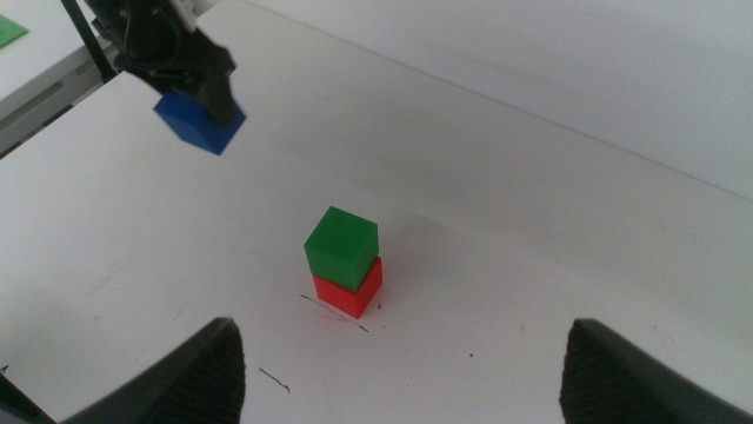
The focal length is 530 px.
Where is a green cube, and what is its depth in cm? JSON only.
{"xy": [341, 245], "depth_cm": 47.0}
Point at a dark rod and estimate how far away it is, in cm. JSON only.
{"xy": [95, 52], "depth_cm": 81.9}
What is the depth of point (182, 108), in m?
0.442
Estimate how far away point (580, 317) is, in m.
0.531
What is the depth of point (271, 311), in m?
0.548
